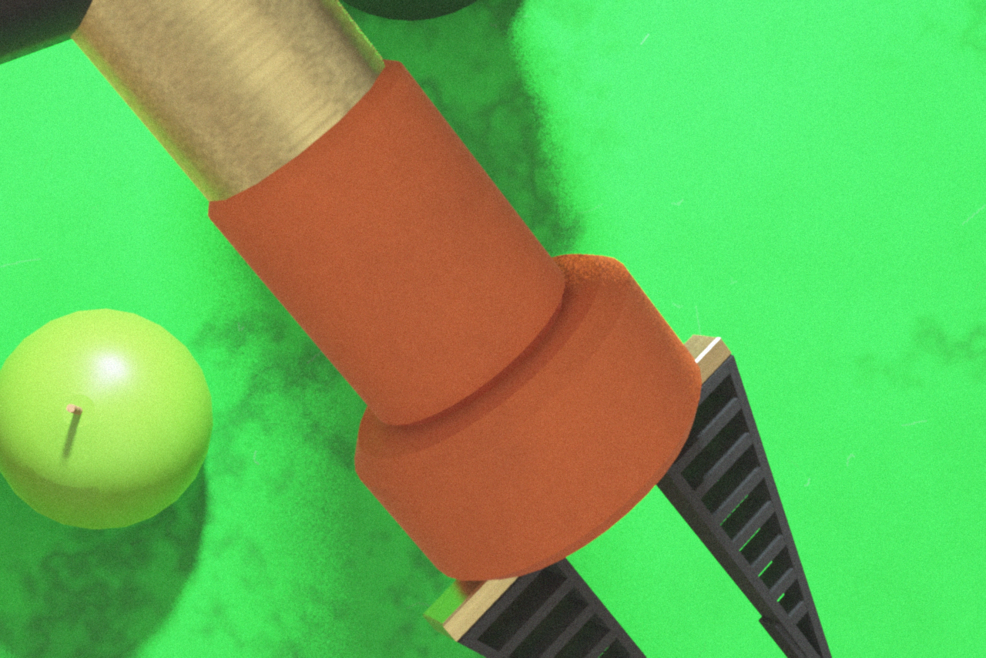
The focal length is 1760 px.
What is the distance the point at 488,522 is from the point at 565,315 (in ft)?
0.160

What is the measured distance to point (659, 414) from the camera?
1.270 ft

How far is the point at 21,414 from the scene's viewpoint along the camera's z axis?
531 millimetres

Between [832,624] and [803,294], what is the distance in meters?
0.111

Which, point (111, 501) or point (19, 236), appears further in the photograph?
point (19, 236)

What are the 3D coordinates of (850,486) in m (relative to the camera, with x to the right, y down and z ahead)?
(0.120, 0.053, 0.590)

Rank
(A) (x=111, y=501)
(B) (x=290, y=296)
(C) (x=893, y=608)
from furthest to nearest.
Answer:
(C) (x=893, y=608)
(A) (x=111, y=501)
(B) (x=290, y=296)

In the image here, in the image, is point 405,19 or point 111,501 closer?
point 111,501

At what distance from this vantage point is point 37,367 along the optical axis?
534 millimetres

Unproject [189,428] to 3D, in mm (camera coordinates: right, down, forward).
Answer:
(-94, 31, 544)

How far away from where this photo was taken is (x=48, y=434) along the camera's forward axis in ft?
1.732

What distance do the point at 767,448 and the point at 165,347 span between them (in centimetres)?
20.2

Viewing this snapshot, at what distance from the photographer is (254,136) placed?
36.1cm

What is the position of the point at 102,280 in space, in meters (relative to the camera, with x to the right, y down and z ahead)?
(-0.133, -0.017, 0.598)

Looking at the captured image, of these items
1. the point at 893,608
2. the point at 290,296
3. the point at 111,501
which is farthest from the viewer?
the point at 893,608

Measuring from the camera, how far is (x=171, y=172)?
60.2 centimetres

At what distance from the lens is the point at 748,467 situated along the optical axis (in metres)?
0.441

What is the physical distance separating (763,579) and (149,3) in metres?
0.213

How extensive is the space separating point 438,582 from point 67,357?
0.144m

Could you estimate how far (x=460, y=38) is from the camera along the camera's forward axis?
609mm

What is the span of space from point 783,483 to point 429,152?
259 mm

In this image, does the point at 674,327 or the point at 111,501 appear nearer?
the point at 111,501

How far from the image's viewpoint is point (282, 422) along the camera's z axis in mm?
592
